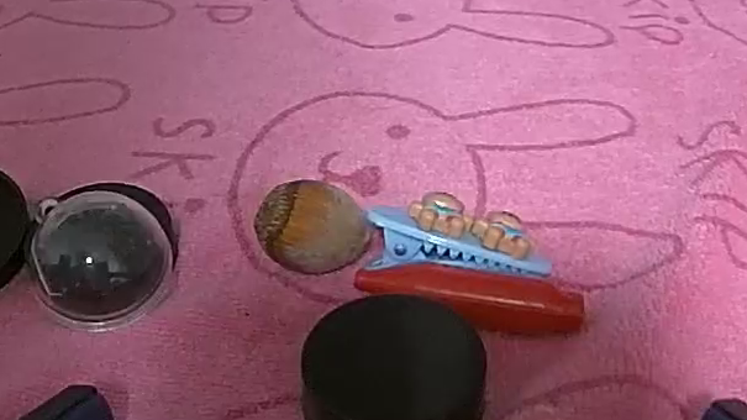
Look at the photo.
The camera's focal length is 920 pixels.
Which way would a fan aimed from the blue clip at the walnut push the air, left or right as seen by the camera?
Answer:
left
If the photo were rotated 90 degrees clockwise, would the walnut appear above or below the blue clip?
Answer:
above
